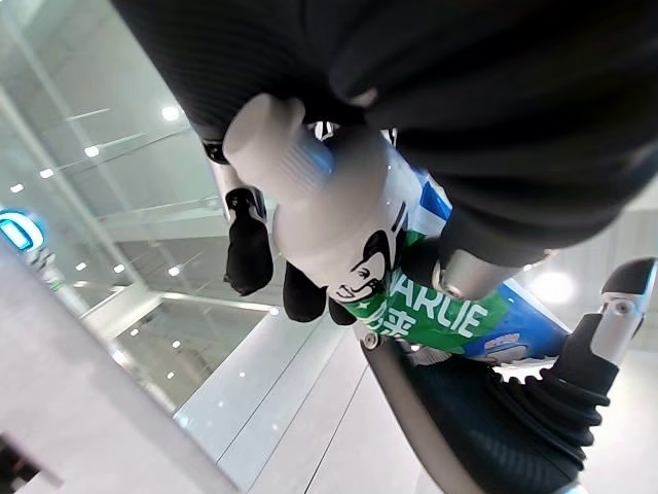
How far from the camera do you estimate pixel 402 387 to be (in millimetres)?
171

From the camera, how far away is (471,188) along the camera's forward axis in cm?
6.9

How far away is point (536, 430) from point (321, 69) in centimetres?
18.7

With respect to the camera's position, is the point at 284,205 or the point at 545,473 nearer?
the point at 284,205

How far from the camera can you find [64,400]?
39.2 centimetres

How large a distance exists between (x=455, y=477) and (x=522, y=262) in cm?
12.6

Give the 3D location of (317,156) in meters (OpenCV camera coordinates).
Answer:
(-0.005, -0.030, 0.089)

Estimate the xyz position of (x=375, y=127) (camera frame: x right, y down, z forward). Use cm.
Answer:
(0.8, -2.9, 6.8)

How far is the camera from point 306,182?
0.296ft

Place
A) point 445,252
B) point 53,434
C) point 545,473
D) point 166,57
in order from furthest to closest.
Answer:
point 53,434, point 545,473, point 445,252, point 166,57

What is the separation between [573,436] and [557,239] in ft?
0.478

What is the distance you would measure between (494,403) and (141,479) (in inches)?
21.07

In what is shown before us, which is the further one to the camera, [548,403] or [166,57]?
[548,403]

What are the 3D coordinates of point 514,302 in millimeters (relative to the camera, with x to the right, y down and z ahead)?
(90, 19, 163)

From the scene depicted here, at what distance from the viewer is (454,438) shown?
160 mm

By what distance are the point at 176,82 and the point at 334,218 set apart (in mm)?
51

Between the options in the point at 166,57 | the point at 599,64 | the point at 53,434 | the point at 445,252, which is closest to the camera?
the point at 599,64

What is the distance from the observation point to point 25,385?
0.360 m

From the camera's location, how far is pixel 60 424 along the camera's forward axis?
0.389m

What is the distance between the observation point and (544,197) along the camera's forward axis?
2.51 inches

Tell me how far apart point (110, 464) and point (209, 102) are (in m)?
0.552

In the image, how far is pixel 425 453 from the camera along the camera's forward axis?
169 mm

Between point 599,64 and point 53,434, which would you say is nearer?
point 599,64
